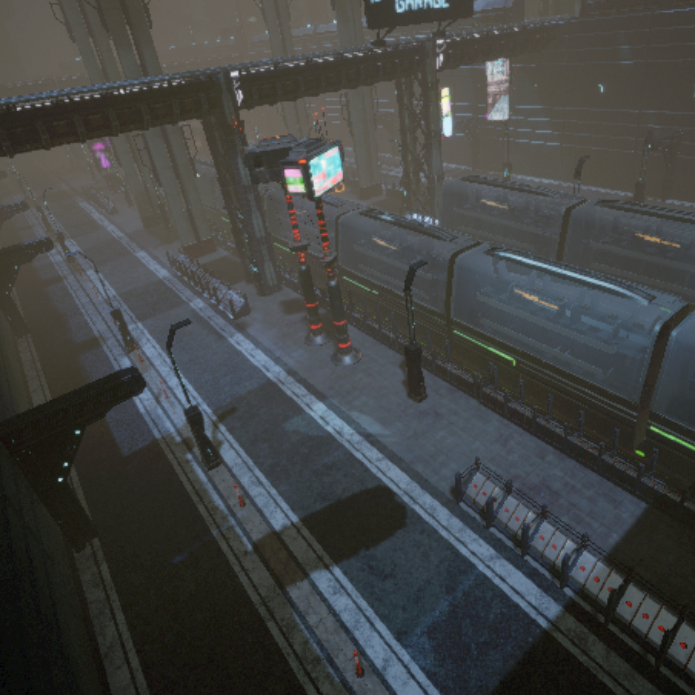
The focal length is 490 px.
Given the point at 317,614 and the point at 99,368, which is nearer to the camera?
the point at 317,614

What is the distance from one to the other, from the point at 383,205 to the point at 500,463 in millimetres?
28951

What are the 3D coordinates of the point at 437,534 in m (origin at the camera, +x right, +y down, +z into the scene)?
(2.68, 5.39, 14.70)

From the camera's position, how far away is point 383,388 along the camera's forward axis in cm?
2059

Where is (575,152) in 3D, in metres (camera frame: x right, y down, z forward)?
(18.39, -15.64, 36.92)

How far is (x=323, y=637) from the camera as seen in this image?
511 inches

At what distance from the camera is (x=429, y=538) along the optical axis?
14624mm

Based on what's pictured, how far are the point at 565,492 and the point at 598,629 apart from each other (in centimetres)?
394

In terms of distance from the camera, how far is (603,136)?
34.6 m

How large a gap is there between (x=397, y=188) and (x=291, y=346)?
83.9 ft

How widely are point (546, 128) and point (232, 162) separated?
27.2 m

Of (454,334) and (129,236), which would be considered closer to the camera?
(454,334)

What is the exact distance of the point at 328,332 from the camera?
24610 mm

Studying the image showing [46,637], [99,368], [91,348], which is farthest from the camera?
[91,348]

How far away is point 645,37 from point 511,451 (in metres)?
30.5

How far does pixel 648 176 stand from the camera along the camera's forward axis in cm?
3342

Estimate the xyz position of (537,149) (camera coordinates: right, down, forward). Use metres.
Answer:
(16.32, -16.95, 39.63)

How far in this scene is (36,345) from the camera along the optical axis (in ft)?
93.7

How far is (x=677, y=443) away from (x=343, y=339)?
1306 centimetres

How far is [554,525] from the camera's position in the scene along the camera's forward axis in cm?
1342

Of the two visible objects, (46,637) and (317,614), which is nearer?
(46,637)

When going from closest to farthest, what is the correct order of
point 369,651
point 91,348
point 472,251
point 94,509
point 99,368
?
point 369,651 < point 94,509 < point 472,251 < point 99,368 < point 91,348

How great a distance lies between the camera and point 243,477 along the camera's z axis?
1787 cm
